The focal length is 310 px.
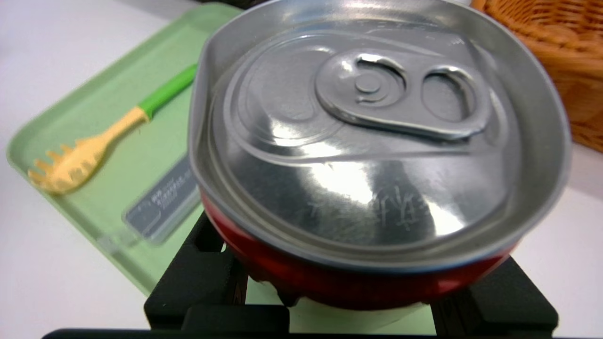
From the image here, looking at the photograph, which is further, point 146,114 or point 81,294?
point 146,114

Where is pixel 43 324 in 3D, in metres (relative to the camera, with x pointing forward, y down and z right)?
(0.195, 0.098, -0.168)

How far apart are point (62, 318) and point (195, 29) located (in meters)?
0.310

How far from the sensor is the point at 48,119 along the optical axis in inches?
11.45

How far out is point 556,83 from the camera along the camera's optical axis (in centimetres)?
19.4

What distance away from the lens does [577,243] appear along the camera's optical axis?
198mm

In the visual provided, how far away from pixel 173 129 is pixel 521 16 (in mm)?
336

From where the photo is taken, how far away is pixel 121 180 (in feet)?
0.821

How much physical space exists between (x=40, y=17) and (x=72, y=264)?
0.382m

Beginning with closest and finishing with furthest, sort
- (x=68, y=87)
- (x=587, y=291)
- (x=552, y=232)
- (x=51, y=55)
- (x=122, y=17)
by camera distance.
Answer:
(x=587, y=291) → (x=552, y=232) → (x=68, y=87) → (x=51, y=55) → (x=122, y=17)

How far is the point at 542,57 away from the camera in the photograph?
181 millimetres

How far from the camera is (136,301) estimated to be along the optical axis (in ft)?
0.653

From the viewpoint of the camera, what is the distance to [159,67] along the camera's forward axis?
325mm

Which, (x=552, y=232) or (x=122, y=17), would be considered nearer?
(x=552, y=232)

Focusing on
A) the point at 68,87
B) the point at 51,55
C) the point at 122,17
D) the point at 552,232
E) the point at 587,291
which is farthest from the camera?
the point at 122,17

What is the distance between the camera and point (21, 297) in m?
0.206

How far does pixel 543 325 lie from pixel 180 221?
0.700 ft

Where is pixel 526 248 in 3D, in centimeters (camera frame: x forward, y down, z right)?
(19.9, 5.0, 14.6)

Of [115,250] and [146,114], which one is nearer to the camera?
[115,250]

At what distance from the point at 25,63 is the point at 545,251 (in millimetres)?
534

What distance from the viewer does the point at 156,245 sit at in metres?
0.217

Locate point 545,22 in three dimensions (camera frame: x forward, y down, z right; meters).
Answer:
(0.293, -0.144, 0.234)

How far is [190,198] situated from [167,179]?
2.7 centimetres
